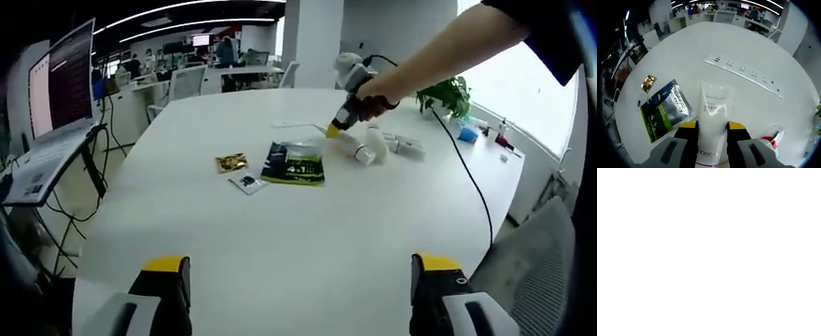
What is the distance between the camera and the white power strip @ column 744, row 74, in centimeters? 20.2 cm
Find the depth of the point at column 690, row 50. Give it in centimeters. 25.8 cm
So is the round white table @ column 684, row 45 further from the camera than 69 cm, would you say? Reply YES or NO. NO
